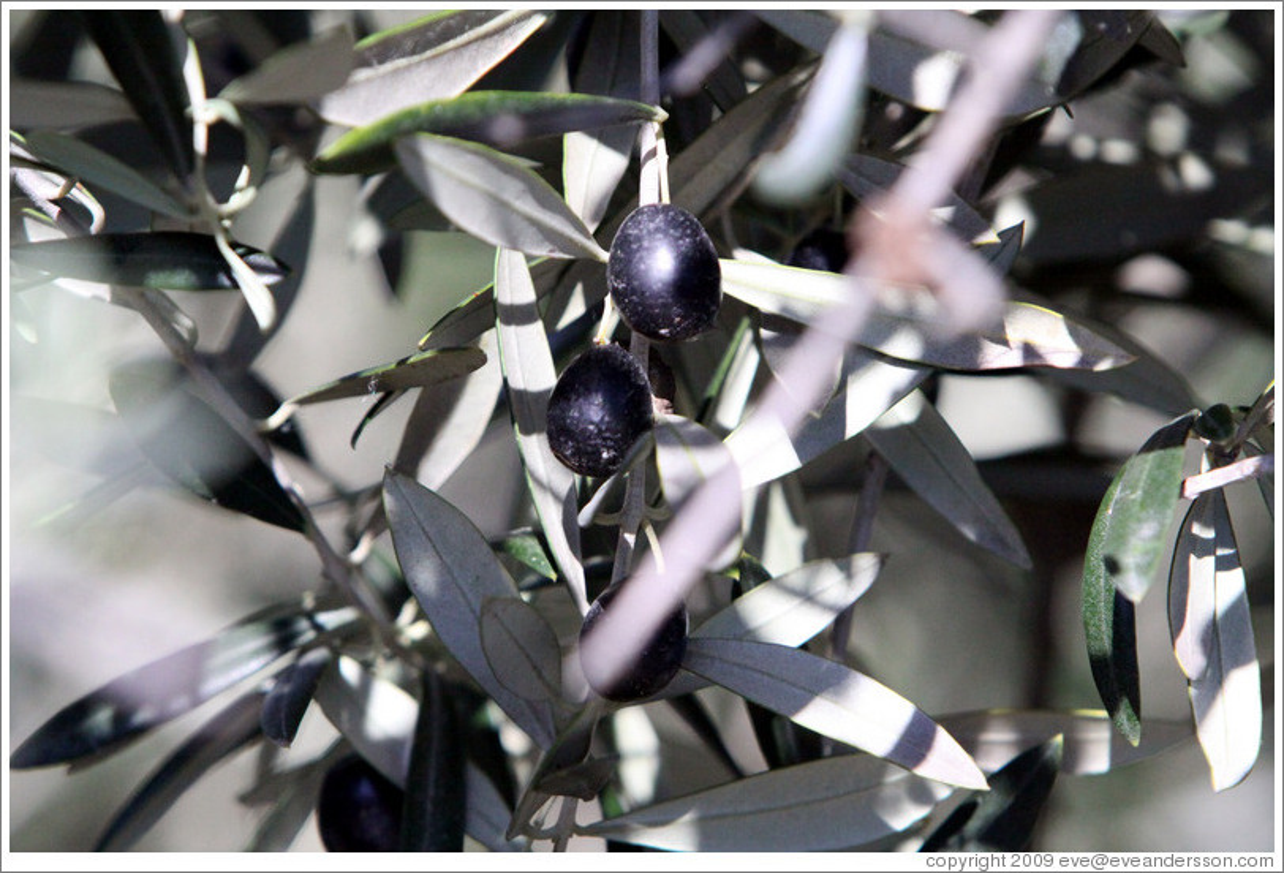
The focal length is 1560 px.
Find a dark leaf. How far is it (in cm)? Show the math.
Location: (478, 124)
Edge pixels: (310, 165), (661, 111)
Span in the image = sqrt((661 - 310)^2 + (165 - 111)^2) = 355 px
True span: about 4.5 cm
Depth = focal length * true span / span in the image = 1560 * 4.5 / 355 = 19.8 cm
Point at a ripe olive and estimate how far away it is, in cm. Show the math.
Location: (664, 274)
Edge pixels: (647, 206), (682, 339)
Span in the image = sqrt((682 - 647)^2 + (339 - 206)^2) = 138 px
True span: about 1.8 cm
Depth = focal length * true span / span in the image = 1560 * 1.8 / 138 = 20.3 cm
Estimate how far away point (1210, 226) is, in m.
0.342
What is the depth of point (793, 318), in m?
0.223
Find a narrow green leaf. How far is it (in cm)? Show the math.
Location: (786, 808)
Edge pixels: (581, 831), (947, 789)
Span in the image = sqrt((947 - 581)^2 + (831 - 789)^2) = 368 px
True span: about 6.2 cm
Depth = focal length * true span / span in the image = 1560 * 6.2 / 368 = 26.3 cm
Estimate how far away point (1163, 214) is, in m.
0.337
